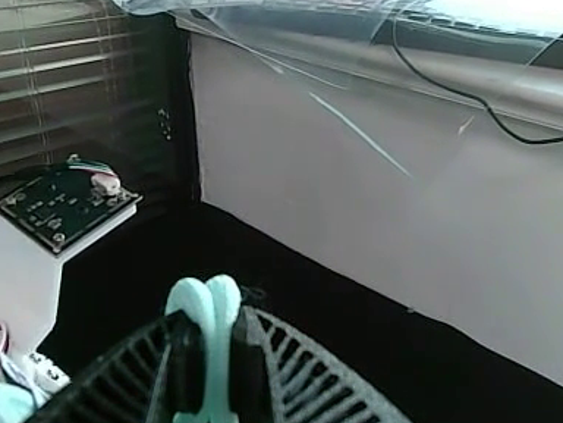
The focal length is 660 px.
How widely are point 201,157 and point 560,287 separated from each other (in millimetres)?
472

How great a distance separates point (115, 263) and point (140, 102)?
200 mm

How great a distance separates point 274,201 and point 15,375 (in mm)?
566

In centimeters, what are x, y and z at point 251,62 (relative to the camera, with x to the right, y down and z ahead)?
(-3.2, -15.7, 69.9)

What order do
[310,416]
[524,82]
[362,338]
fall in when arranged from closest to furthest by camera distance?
[310,416] < [524,82] < [362,338]

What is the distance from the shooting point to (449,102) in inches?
21.49

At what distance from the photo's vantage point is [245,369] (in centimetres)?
12.3

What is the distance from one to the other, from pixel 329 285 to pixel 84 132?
1.096 feet

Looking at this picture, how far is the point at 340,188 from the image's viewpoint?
0.699 m

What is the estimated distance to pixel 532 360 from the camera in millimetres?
621

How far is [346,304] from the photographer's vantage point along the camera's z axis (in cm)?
73.0

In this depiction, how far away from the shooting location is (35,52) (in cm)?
68.9

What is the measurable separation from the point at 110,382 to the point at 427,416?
0.525 metres

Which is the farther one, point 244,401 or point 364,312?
point 364,312

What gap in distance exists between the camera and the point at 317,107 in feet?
2.182

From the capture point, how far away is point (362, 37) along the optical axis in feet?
1.884

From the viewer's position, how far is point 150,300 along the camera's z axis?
73.5 cm

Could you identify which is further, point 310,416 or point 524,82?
point 524,82

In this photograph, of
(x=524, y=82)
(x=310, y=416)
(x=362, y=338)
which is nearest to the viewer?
(x=310, y=416)

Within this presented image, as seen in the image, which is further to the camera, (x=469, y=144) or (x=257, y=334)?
(x=469, y=144)

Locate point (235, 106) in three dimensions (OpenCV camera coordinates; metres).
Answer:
(-0.053, -0.120, 0.758)

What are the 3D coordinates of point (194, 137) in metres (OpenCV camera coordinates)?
(-0.112, -0.095, 0.843)

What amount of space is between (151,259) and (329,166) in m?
0.263
